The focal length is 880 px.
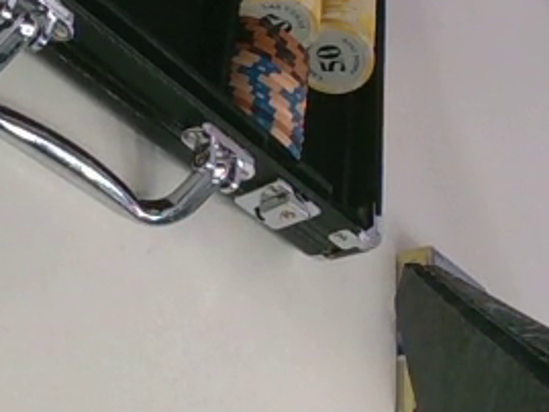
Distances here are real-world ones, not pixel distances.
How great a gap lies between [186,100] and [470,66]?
0.40 metres

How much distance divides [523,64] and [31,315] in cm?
57.9

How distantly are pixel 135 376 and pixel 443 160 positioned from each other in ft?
1.05

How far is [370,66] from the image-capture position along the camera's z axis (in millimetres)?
432

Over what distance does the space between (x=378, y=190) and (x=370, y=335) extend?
0.08 metres

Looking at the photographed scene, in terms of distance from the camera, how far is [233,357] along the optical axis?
0.36 metres

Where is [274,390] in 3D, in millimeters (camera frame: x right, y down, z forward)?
(-1, 77, 375)

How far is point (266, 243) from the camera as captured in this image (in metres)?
0.40

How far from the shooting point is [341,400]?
0.41m

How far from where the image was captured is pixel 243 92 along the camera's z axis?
1.156 ft

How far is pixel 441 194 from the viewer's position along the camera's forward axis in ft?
1.83

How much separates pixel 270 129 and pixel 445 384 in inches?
8.77

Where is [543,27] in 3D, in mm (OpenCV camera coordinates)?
(240, -163, 832)

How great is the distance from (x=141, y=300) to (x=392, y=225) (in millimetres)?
211

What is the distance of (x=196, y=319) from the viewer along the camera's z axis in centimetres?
34.6

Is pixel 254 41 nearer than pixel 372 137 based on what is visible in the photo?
Yes

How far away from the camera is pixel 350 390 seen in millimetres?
421

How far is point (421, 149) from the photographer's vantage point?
1.818 ft

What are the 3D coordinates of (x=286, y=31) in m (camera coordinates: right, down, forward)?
(0.004, -0.077, 0.386)
